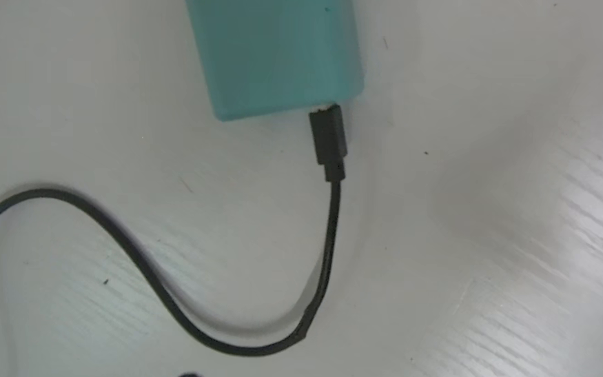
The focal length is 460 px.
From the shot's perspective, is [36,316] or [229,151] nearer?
[229,151]

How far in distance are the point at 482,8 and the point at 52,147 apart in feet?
0.52

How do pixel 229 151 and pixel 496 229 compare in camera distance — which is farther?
pixel 229 151

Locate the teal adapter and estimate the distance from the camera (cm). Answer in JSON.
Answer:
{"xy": [273, 23], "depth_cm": 12.9}

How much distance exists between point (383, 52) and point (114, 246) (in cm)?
11.7

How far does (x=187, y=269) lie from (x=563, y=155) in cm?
13.6

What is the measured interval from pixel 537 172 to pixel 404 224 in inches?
1.87

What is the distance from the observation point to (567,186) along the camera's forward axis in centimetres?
13.6

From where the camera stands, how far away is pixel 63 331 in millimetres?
204

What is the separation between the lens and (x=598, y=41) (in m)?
0.12

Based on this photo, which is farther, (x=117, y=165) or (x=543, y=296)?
(x=117, y=165)

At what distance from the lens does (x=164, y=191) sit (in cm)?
18.2

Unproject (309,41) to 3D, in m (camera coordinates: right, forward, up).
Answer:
(0.003, 0.126, 0.038)

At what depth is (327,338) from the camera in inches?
6.77

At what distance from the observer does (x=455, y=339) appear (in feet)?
0.52

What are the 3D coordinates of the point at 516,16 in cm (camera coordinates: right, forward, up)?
(6.8, 13.2, 5.1)

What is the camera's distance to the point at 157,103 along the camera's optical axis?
0.579 ft

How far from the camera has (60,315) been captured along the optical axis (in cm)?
20.3
